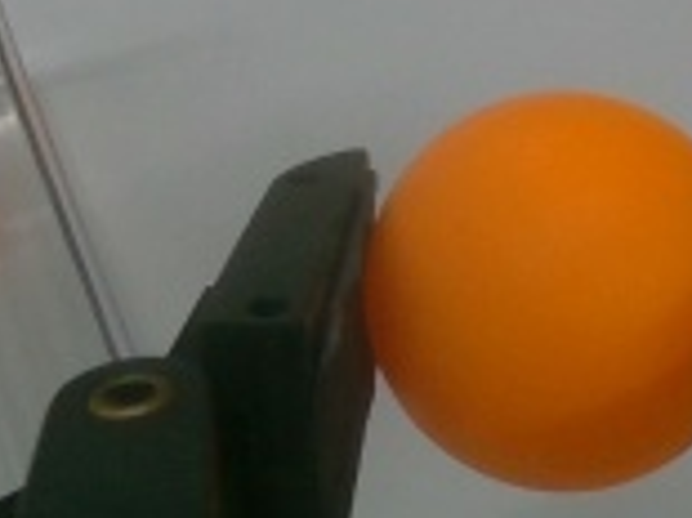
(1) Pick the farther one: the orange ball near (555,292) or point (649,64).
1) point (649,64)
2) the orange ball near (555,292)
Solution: 1
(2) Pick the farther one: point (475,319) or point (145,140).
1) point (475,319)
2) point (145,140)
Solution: 2
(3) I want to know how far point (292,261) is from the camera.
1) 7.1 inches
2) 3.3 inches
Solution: 2
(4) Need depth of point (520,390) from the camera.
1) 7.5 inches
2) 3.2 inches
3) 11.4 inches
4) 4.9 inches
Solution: 2
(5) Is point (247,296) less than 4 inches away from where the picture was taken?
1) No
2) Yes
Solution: 2
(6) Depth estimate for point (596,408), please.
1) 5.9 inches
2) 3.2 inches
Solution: 2
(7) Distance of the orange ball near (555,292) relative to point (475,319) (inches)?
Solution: 0.3 inches
